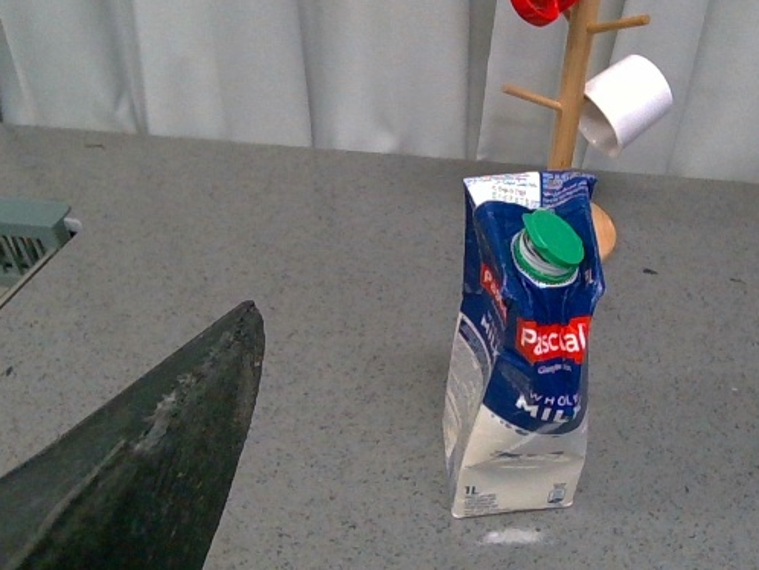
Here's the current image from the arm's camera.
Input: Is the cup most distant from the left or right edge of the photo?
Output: Left.
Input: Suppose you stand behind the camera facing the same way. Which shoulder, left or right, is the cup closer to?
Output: Right.
